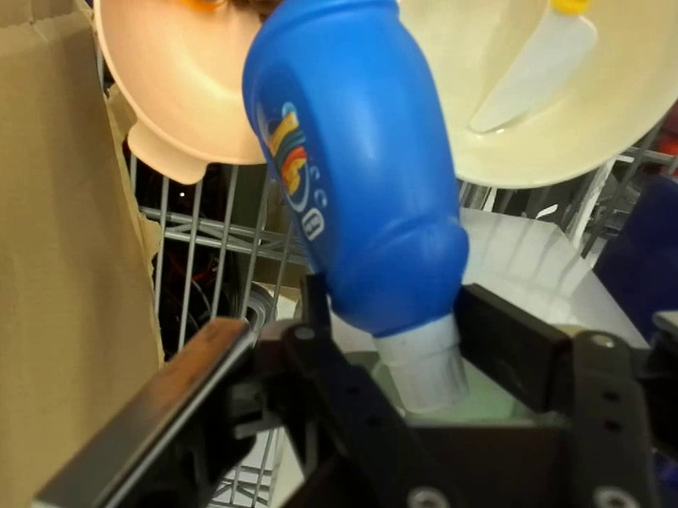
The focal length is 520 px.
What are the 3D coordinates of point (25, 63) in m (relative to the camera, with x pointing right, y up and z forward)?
(-0.129, 0.079, 0.206)

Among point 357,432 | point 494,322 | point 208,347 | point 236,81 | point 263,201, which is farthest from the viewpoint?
point 263,201

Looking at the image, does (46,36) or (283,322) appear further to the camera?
(46,36)

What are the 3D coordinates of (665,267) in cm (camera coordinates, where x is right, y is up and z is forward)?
(16.6, -0.7, 27.6)

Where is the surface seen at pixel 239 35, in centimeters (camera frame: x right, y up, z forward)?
(-5.0, 11.0, 25.9)

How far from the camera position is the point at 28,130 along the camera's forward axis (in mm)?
210

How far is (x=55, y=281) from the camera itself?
238mm

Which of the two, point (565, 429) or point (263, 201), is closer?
point (565, 429)

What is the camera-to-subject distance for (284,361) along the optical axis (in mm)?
119

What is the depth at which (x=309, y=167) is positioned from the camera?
149 millimetres

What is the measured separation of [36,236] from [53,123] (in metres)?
0.05

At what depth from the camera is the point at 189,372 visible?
0.11m

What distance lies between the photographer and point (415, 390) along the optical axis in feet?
0.52

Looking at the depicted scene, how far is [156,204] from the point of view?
32.0 cm

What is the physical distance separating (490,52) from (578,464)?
22.7 centimetres

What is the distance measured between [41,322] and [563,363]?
0.22m

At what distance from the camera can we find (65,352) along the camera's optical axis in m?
0.25

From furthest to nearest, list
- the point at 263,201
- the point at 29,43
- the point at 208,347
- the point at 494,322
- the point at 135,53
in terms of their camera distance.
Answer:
the point at 263,201
the point at 135,53
the point at 29,43
the point at 494,322
the point at 208,347

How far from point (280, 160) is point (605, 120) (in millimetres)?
166

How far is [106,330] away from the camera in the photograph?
29.2 cm

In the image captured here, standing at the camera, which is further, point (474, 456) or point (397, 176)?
point (397, 176)

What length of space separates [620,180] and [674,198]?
0.131ft

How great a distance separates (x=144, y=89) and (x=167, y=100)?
1.3cm
